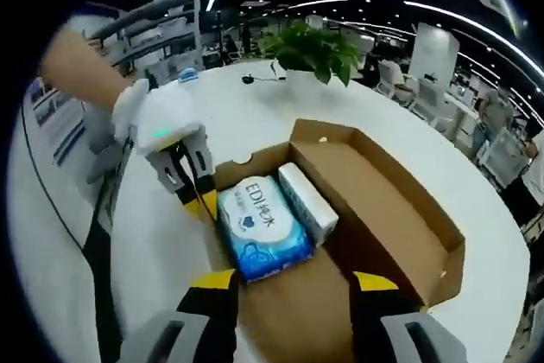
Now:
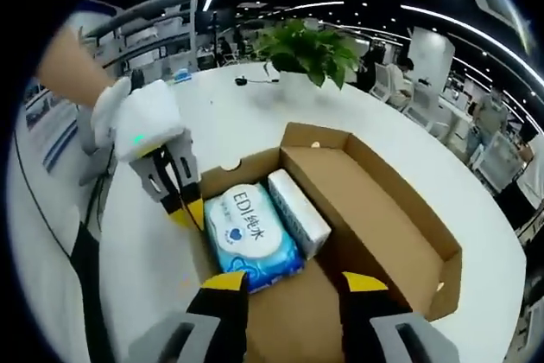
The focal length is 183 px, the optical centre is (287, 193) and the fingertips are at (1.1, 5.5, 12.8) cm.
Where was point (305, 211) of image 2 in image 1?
[314, 201]
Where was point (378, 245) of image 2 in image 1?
[384, 232]
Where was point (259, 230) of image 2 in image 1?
[271, 218]
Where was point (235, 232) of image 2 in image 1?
[248, 220]
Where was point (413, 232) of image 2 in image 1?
[418, 222]
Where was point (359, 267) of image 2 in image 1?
[367, 252]
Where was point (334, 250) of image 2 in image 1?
[342, 236]
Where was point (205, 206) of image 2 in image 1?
[219, 197]
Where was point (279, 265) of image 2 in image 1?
[290, 250]
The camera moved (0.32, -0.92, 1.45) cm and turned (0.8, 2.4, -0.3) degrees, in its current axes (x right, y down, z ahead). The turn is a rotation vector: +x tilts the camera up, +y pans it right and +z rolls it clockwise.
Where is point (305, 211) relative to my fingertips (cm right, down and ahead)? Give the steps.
In image 1: (314, 201)
Lens distortion: small
Corrected for the turn = (314, 201) rotated by (-0.8, -2.4, 0.3) degrees = (306, 204)
Shift in y = 204 − 211 = -7 px, too small to triangulate
Depth by eye ≈ 21.8 cm
Right of the camera = (x − centre x) × depth / focal length = (305 − 287) × 21.8 / 183 = 2.1 cm
Down from the camera = (y − centre y) × depth / focal length = (211 − 193) × 21.8 / 183 = 2.1 cm
From the fingertips = (right, down, depth) − fingertips = (2.1, 2.1, 21.8) − (1.1, 5.5, 12.8) = (1.0, -3.4, 9.0) cm
Would closing now pinch that exact spot? no
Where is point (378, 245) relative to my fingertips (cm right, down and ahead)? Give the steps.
In image 1: (384, 232)
Lens distortion: too large to triangulate
Depth by eye ≈ 17.3 cm
Right of the camera ≈ 9.7 cm
Down from the camera ≈ 5.6 cm
From the fingertips = (right, down, depth) − fingertips = (9.7, 5.6, 17.3) − (1.1, 5.5, 12.8) = (8.6, 0.1, 4.5) cm
Would closing now pinch that exact spot? no
